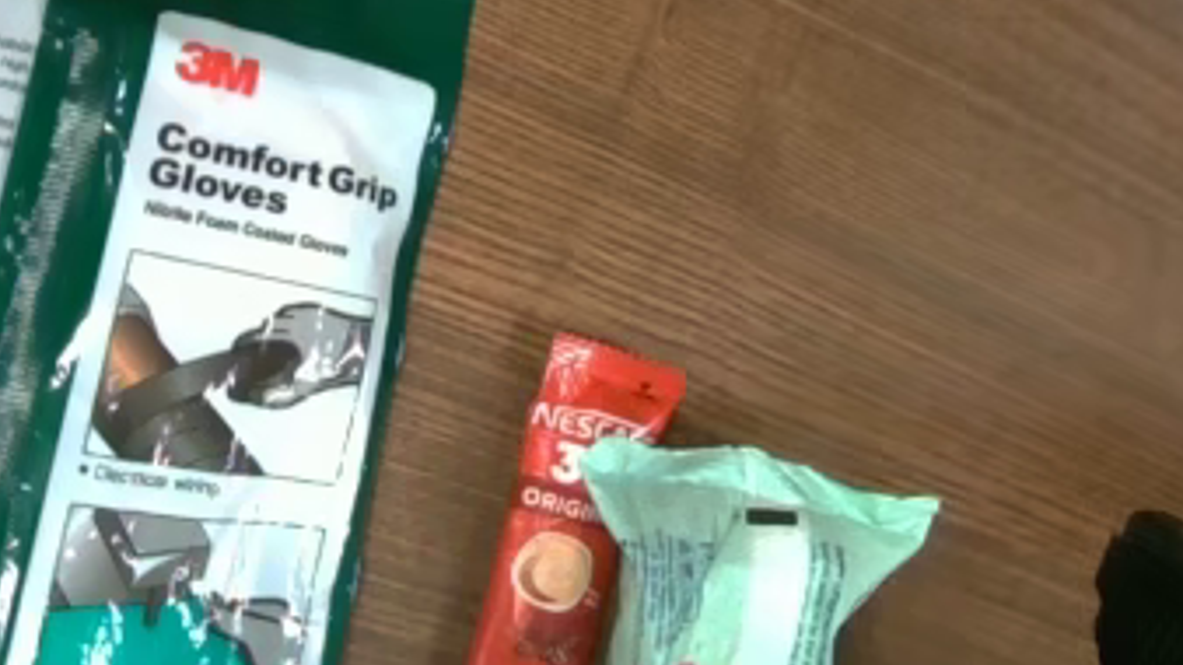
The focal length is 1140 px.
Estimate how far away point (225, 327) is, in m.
0.22
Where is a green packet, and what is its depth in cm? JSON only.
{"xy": [71, 110], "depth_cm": 21.2}
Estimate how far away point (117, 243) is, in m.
0.21
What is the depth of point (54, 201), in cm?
21.0
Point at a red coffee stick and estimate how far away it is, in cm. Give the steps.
Location: (607, 390)
Edges: (494, 567), (607, 604)
Apparent size = √((607 − 494)² + (604 − 567)²) = 119 px
True size ≈ 2.5 cm
Depth = focal length × true size / apparent size = 1140 × 2.5 / 119 = 23.9 cm
